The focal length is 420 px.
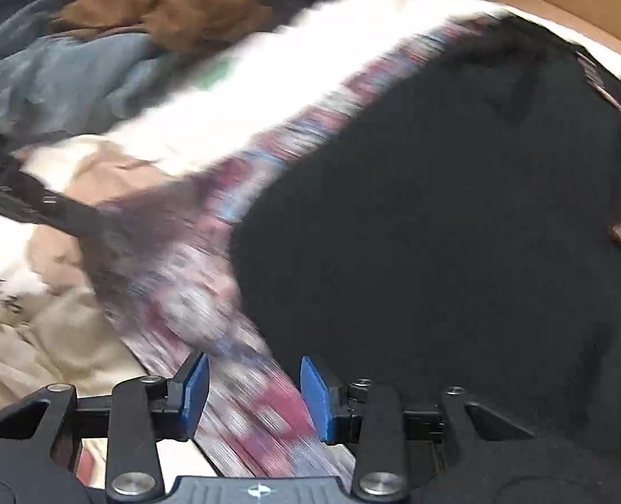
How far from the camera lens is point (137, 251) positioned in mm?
312

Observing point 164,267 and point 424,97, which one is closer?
point 164,267

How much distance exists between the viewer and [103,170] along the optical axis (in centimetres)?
39.4

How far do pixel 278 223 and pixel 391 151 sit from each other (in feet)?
0.360

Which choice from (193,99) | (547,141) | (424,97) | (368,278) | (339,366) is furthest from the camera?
(193,99)

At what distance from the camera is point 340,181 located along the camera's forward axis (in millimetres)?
320

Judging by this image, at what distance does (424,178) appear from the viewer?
0.306 meters

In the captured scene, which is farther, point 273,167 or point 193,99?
point 193,99

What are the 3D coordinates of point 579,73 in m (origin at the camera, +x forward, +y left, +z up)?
(0.321, -0.266, 0.171)

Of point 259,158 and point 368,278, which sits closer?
point 368,278

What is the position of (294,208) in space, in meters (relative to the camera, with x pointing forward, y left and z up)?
(0.311, 0.011, 0.032)

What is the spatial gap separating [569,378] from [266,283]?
0.199 metres

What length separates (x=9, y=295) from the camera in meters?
0.292

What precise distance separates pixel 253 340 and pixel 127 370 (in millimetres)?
93

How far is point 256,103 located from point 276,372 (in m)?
0.279

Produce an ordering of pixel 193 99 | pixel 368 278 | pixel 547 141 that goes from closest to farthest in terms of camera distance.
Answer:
pixel 368 278 → pixel 547 141 → pixel 193 99

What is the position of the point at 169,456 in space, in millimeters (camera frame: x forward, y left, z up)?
(216, 80, -120)

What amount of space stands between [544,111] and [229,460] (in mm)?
359

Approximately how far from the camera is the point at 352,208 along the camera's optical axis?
0.988 feet

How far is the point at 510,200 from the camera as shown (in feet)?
0.908

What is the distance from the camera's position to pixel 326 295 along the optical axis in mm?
263

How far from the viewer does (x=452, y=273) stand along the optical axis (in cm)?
25.5

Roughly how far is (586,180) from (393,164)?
154 millimetres
